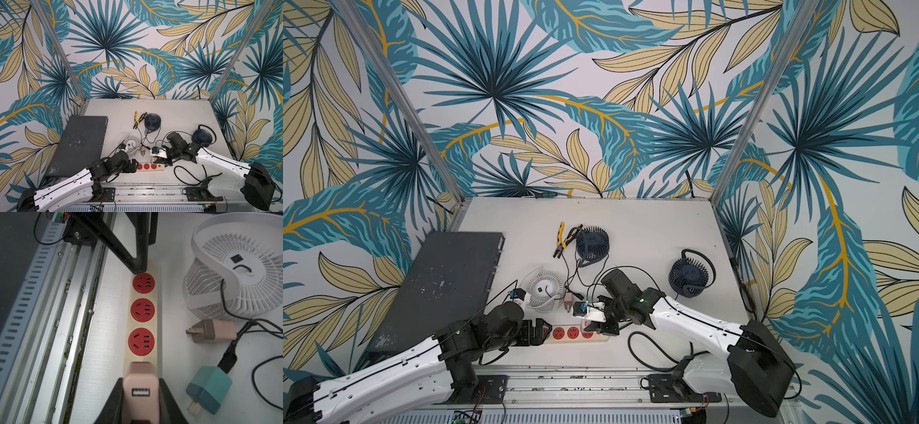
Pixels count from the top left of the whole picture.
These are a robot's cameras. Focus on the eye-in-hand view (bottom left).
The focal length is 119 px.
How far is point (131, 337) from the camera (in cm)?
17.0
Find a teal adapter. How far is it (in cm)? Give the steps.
Location: (210, 388)
Endpoints: (199, 402), (221, 370)
Apparent span = √((221 - 199)² + (402 - 370)²) = 39 px
Real span ≈ 4.7 cm
Distance from the camera = focal length · real span / apparent span = 119 · 4.7 / 39 = 14.3 cm
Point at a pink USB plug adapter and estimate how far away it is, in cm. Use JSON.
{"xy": [140, 377], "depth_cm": 7.8}
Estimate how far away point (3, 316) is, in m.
0.20
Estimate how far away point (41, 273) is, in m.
0.23
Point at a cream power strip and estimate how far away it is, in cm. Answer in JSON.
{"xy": [143, 294], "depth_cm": 19.2}
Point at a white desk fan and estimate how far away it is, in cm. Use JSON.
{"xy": [245, 285], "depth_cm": 15.7}
